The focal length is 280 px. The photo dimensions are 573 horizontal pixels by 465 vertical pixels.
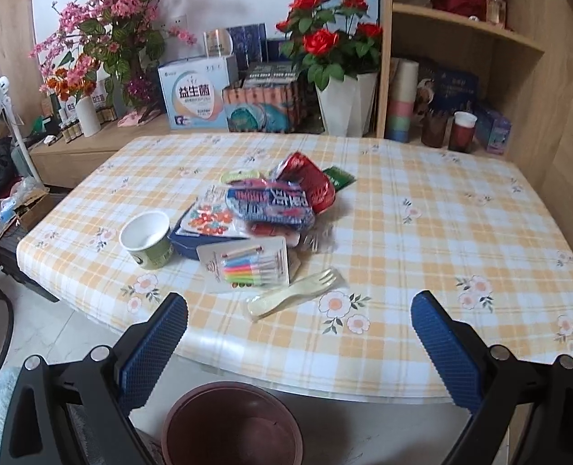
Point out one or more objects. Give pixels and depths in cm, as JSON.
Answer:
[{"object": "pale plastic fork", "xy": [296, 292], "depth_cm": 33.8}, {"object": "brown bin", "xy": [234, 444], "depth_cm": 55.4}, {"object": "small green packet", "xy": [339, 177], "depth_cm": 51.9}]

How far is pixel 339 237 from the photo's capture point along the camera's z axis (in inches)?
16.45

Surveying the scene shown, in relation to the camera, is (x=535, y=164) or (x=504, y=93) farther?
(x=504, y=93)

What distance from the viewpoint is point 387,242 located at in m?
0.40

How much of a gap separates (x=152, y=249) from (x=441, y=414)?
808 mm

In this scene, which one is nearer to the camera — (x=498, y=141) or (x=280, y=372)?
(x=280, y=372)

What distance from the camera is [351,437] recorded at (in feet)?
1.87

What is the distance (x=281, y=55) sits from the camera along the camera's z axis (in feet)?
2.63

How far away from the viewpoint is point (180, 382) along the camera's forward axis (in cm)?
70.7

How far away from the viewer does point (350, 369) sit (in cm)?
27.3

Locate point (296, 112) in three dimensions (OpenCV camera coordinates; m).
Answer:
(0.026, -0.344, 0.753)

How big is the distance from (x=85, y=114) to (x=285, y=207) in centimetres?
125.5

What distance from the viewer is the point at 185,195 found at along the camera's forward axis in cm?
53.2

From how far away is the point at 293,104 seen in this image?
2.341 ft

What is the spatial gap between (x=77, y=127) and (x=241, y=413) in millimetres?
1463

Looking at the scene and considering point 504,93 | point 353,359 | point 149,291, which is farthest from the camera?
point 504,93

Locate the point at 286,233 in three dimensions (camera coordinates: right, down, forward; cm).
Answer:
(0.0, 0.1, 37.0)

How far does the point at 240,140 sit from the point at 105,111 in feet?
3.32
